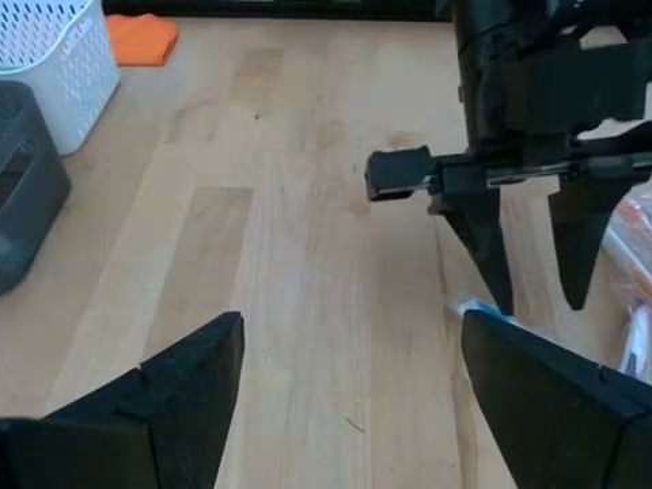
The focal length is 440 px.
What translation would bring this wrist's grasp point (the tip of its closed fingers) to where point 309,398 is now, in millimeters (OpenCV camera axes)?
(-16, 68, 139)

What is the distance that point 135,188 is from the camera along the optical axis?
0.35 meters

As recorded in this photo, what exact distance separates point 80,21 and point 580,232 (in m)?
0.40

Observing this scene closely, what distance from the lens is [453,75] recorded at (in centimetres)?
45.2

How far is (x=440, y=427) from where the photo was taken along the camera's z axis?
0.24m

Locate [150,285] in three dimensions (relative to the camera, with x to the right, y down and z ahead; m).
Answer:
(-0.120, 0.028, 0.294)

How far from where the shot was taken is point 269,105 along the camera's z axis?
420 mm

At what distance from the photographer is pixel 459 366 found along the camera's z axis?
26.3 centimetres

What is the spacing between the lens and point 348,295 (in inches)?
11.48

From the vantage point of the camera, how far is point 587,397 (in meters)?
0.07

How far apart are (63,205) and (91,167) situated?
44mm

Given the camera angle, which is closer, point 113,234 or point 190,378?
point 190,378

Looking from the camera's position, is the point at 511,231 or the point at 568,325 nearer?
the point at 568,325

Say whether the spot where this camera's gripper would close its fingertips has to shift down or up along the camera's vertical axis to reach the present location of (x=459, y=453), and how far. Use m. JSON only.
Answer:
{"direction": "down", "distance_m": 0.090}

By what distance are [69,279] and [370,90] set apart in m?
0.31

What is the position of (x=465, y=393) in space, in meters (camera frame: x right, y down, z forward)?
(0.079, 0.085, 0.253)

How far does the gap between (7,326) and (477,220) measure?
298 millimetres

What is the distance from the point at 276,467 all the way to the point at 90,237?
0.21 m

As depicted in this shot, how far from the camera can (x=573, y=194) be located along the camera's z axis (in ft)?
0.82

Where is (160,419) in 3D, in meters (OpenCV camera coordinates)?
(-0.024, 0.025, 0.061)

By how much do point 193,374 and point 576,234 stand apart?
238 millimetres

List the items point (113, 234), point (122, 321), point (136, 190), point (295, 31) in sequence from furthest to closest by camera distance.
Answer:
point (295, 31) → point (136, 190) → point (113, 234) → point (122, 321)

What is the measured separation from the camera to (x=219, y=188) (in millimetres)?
351

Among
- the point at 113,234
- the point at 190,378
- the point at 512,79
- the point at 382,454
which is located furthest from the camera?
the point at 113,234

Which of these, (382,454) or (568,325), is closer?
(382,454)

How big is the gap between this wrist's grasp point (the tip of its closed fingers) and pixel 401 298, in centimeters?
18.7

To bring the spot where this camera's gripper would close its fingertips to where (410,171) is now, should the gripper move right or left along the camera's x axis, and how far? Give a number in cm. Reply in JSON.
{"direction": "right", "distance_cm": 3.8}
